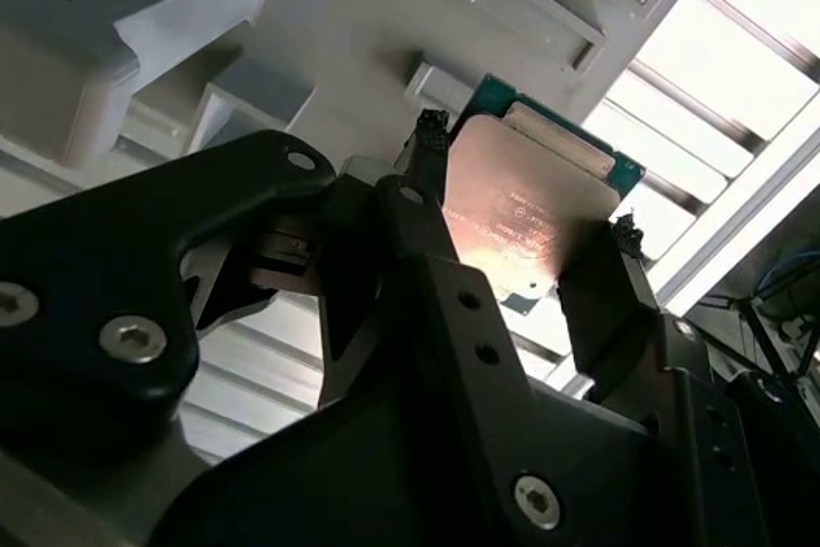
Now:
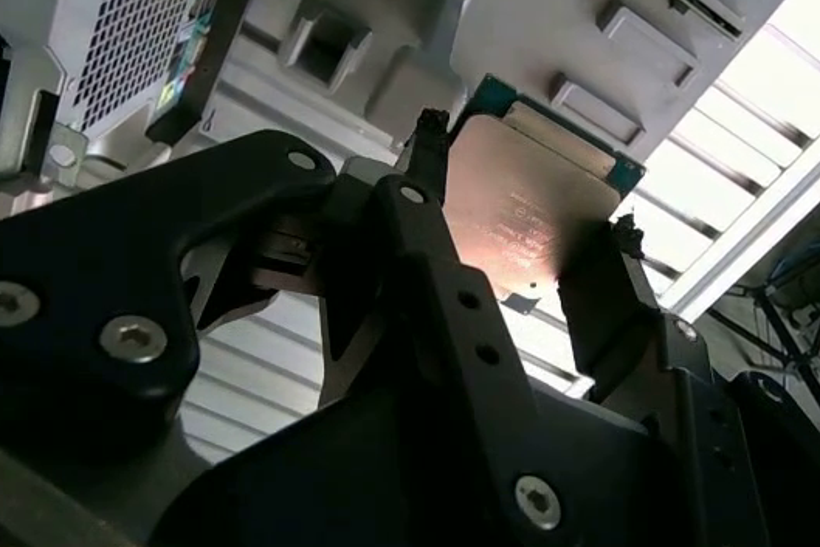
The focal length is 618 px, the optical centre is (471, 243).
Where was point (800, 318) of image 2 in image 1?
[790, 330]
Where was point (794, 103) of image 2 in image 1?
[741, 93]
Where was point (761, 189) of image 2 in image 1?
[704, 207]
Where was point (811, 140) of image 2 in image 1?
[767, 139]
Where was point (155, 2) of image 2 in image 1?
out of view
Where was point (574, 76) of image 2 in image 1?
[439, 58]
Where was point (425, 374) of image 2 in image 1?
on the gripper
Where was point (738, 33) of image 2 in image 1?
out of view
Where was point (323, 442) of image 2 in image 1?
on the gripper
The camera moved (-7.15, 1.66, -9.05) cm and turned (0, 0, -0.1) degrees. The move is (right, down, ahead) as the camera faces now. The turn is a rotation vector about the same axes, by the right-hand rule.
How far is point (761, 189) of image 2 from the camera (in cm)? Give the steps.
In image 1: (704, 207)
Lens distortion: small
Corrected for the turn = (704, 207) rotated by (0, 0, 0.1) degrees = (704, 207)
Disparity in x = 704 - 761 = -57 px
Pixels from centre = 704 - 471 = 233 px
Depth = (focal length * move right - pixels from centre * move ahead) / disparity = (618 * (-7.15) - 233 * (-9.05)) / (-57) = (-4418.7 - (-2108.65)) / (-57) = -2310.05 / (-57) = 40.5 cm
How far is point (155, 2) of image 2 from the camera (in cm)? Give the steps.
In image 1: out of view, so can't triangulate
Depth by eye ≈ 24.7 cm
